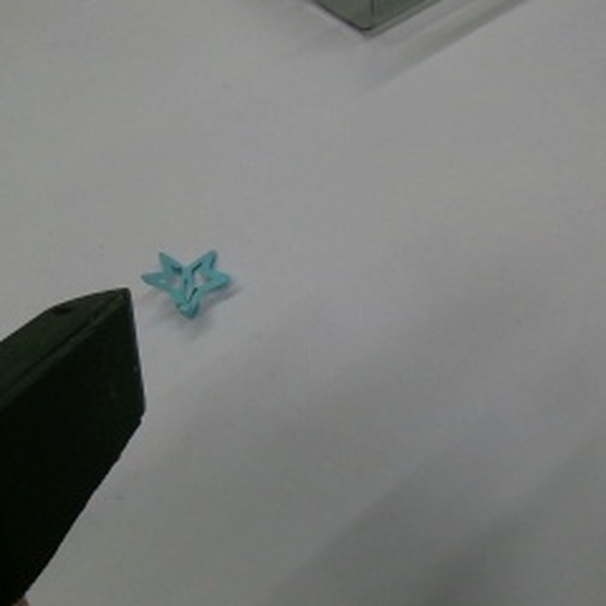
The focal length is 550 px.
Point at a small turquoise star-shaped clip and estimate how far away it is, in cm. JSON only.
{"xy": [175, 281], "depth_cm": 18.2}
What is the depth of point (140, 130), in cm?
22.7
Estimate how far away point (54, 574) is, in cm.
13.8
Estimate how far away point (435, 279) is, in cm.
17.4
